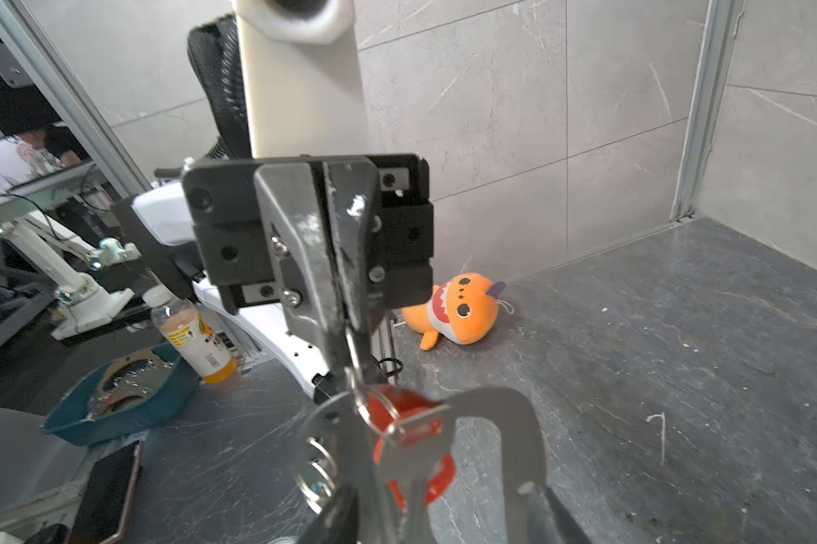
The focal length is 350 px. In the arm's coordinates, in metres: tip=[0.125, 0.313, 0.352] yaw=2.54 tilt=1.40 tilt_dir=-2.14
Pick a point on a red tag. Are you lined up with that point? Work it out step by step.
Red tag: pixel (441, 482)
Going straight down, the gripper lands: below the image
Error right in the image ≈ 0.000 m
Error up in the image ≈ 0.006 m
Image right, in the arm's axes = (cos(yaw), sin(yaw)) = (cos(2.54), sin(2.54)) = (-0.824, 0.566)
Image up, in the arm's axes = (-sin(yaw), cos(yaw)) = (-0.566, -0.824)
Move = error right × image right + error up × image up = 0.000 × (-0.824, 0.566) + 0.006 × (-0.566, -0.824) = (-0.003, -0.005) m
Target = tip + move = (0.125, 0.313) + (-0.003, -0.005) = (0.122, 0.308) m
Length of the move = √((-0.003)² + (-0.005)²) = 0.006 m
Lined up (within 0.02 m)? 0.006 < 0.02, so yes
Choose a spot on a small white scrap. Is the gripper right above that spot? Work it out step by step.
Small white scrap: pixel (662, 436)
Going straight down, the gripper lands: below the image
Error right in the image ≈ 0.216 m
Error up in the image ≈ 0.204 m
Image right, in the arm's axes = (cos(yaw), sin(yaw)) = (cos(2.54), sin(2.54)) = (-0.824, 0.566)
Image up, in the arm's axes = (-sin(yaw), cos(yaw)) = (-0.566, -0.824)
Move = error right × image right + error up × image up = 0.216 × (-0.824, 0.566) + 0.204 × (-0.566, -0.824) = (-0.293, -0.046) m
Target = tip + move = (0.125, 0.313) + (-0.293, -0.046) = (-0.168, 0.267) m
Length of the move = √((-0.293)² + (-0.046)²) = 0.297 m
Lined up (within 0.02 m)? 0.297 ≥ 0.02, so no
